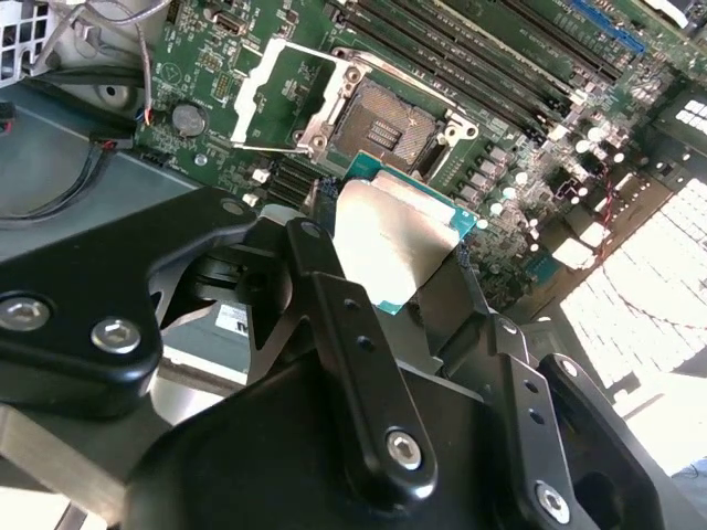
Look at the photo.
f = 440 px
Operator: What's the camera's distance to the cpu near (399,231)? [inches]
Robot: 5.7 inches
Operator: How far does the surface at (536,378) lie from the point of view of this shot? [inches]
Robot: 3.9 inches
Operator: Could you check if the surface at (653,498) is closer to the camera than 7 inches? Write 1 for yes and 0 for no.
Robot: 1
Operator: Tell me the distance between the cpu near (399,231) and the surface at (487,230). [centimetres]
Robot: 19.2 centimetres
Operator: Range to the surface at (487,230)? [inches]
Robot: 12.5 inches
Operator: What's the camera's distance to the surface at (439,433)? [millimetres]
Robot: 78 millimetres
